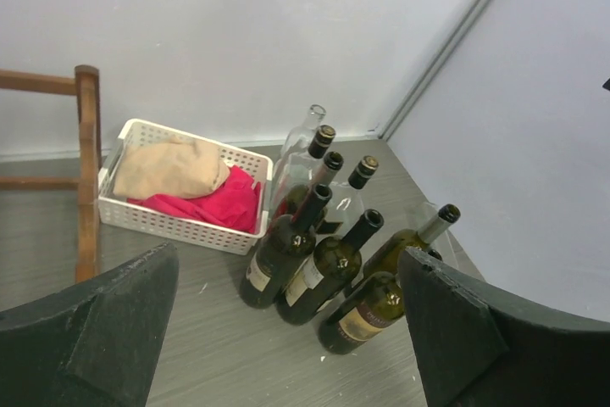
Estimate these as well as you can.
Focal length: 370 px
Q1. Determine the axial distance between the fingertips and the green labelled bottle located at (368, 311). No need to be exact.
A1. Approx. 14 centimetres.

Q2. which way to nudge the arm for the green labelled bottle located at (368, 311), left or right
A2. Right for the green labelled bottle located at (368, 311).

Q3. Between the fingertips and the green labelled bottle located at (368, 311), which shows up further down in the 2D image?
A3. The green labelled bottle located at (368, 311) is further down in the 2D image.

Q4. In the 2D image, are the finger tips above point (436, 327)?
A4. Yes.

